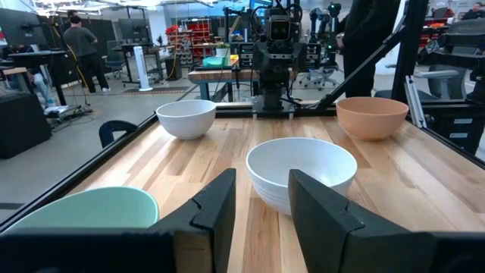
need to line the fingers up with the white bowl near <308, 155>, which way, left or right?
Right.
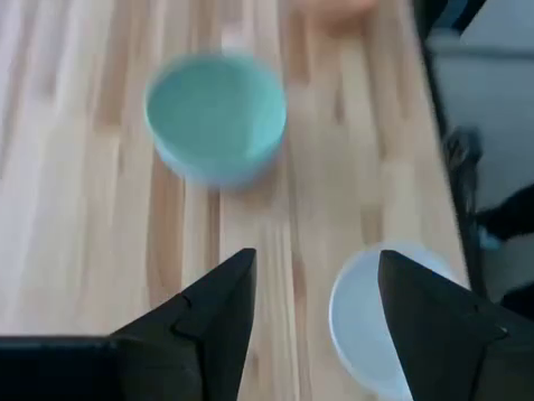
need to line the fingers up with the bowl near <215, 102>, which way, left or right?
Left.
